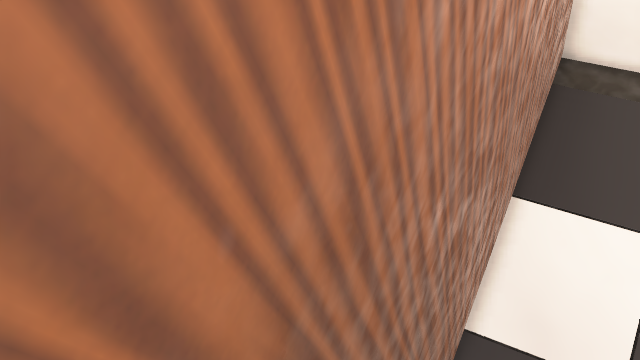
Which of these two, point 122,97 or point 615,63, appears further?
point 615,63

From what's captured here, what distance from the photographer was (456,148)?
563 millimetres

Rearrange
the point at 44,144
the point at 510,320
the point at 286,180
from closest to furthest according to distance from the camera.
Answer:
the point at 44,144 < the point at 286,180 < the point at 510,320

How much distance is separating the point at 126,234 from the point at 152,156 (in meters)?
0.02

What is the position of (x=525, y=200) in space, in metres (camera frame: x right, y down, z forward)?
(0.421, 0.042, 1.226)

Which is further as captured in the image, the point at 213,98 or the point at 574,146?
the point at 574,146

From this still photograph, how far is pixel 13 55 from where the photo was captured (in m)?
0.12

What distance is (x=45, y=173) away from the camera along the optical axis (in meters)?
0.14

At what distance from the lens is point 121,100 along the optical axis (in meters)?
0.15

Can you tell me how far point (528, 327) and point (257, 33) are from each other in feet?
3.42

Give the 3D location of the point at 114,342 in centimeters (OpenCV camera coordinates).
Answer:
(-6.1, 4.8, 17.8)

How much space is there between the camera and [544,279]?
1.14 m

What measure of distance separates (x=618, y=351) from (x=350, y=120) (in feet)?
3.19

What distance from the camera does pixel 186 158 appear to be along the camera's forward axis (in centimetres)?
18.4

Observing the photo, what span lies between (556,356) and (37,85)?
111.3 centimetres

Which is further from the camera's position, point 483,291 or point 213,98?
point 483,291

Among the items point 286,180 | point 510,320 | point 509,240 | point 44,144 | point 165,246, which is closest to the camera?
point 44,144

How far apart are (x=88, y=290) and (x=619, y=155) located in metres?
1.27

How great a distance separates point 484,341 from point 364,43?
946mm

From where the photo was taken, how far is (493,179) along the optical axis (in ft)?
2.89

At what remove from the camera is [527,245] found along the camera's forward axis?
118.0 centimetres

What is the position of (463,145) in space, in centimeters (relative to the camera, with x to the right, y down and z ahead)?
(14.2, -3.4, 59.1)

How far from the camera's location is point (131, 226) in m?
0.17
